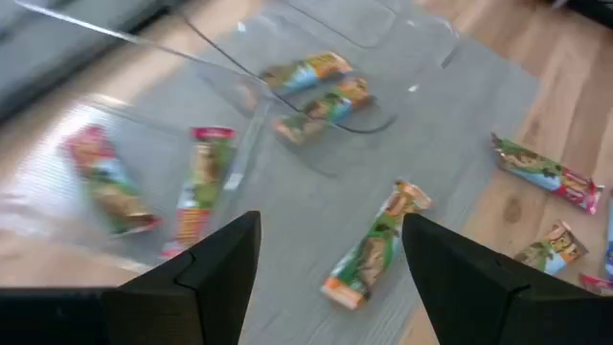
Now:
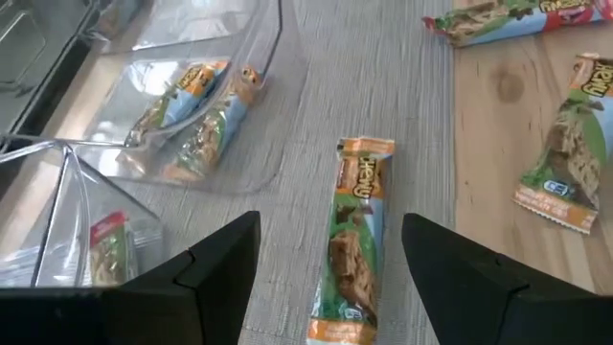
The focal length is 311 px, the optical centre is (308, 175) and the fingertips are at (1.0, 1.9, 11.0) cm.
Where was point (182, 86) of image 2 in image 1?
[313, 64]
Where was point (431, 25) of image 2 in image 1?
[495, 141]
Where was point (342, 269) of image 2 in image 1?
[365, 259]
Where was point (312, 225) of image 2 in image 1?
[355, 220]
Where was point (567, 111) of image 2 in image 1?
[534, 248]
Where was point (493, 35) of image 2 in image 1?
[524, 175]
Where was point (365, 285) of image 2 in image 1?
[375, 275]
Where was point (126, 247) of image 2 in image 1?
[229, 158]
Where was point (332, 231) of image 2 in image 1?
[370, 233]
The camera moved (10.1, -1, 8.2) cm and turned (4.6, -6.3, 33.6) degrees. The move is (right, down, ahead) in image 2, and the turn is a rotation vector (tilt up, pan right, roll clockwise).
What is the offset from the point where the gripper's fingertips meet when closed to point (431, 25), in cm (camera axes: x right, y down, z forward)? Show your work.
Match in image 1: (495, 141)
Lens distortion: small
Without the rotation = (495, 141) rotated by (-4.6, 6.3, -33.6) degrees = (492, 51)
Disparity in x = 492 - 431 = 61 px
Pixels from centre = 492 - 308 = 184 px
Depth = (focal length * move right - pixels from centre * move ahead) / disparity = (311 * 10.1 - 184 * 8.2) / 61 = (3141.1 - 1508.8) / 61 = 1632.3 / 61 = 26.8 cm
Right of the camera = (x - centre x) * depth / focal length = (431 - 308) * 26.8 / 311 = 10.6 cm
Down from the camera = (y - centre y) * depth / focal length = (25 - 175) * 26.8 / 311 = -12.9 cm
Offset = (right, down, depth) - fingertips = (10.6, -12.9, 26.8) - (1.0, 1.9, 11.0) = (9.6, -14.8, 15.8) cm
If I closed now, would that point be between the fingertips? no
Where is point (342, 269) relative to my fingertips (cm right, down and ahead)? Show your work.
Match in image 1: (365, 259)
Lens distortion: small
Without the rotation = (365, 259) rotated by (-4.6, 6.3, -33.6) degrees = (448, 230)
Disparity in x = 448 - 342 = 106 px
Pixels from centre = 448 - 308 = 140 px
Depth = (focal length * move right - pixels from centre * move ahead) / disparity = (311 * 10.1 - 140 * 8.2) / 106 = (3141.1 - 1148) / 106 = 1993.1 / 106 = 18.8 cm
Right of the camera = (x - centre x) * depth / focal length = (342 - 308) * 18.8 / 311 = 2.1 cm
Down from the camera = (y - centre y) * depth / focal length = (269 - 175) * 18.8 / 311 = 5.7 cm
Offset = (right, down, depth) - fingertips = (2.1, 5.7, 18.8) - (1.0, 1.9, 11.0) = (1.1, 3.8, 7.8) cm
If I closed now, would that point be between the fingertips? no
